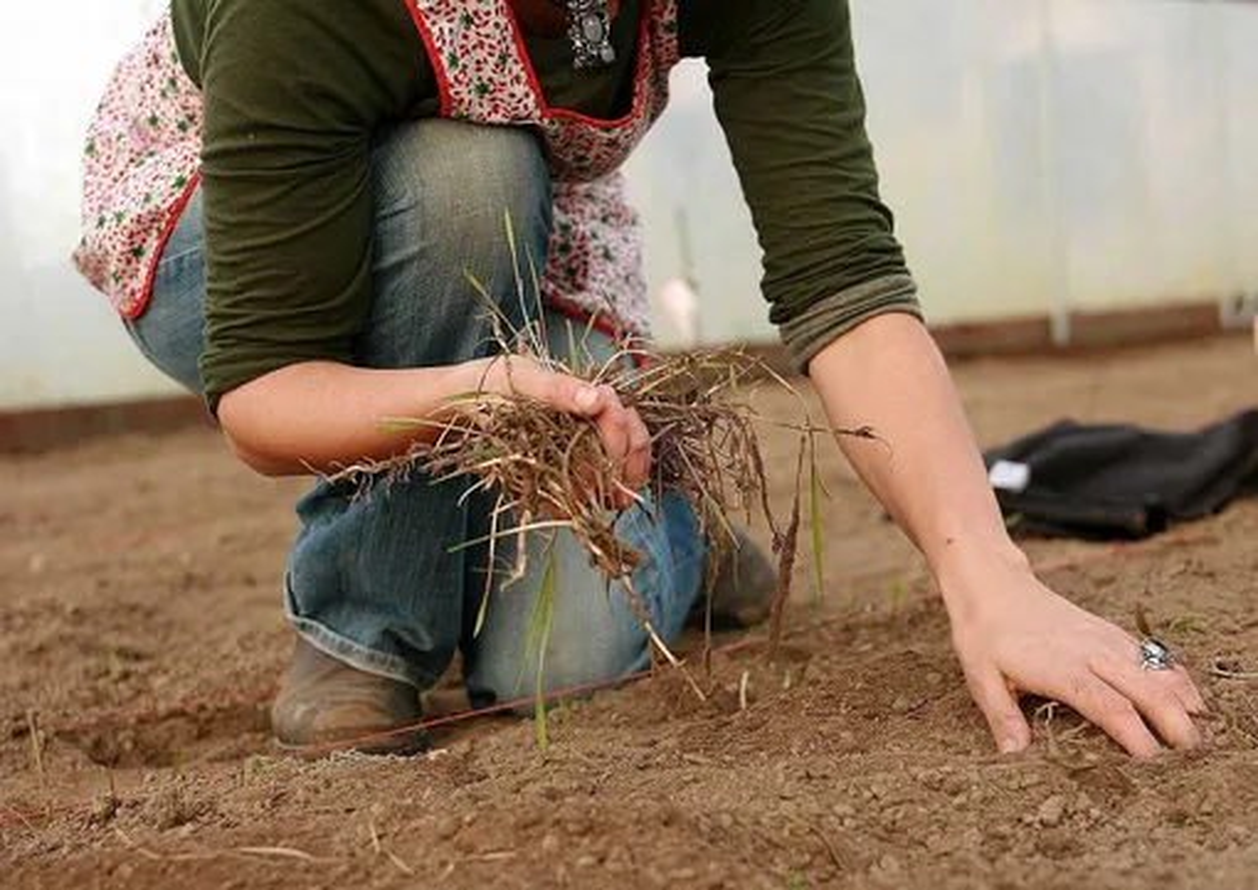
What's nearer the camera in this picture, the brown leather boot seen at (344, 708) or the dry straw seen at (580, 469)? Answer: The closer one is the dry straw.
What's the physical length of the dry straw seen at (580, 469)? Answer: It comes to about 1.1 feet.
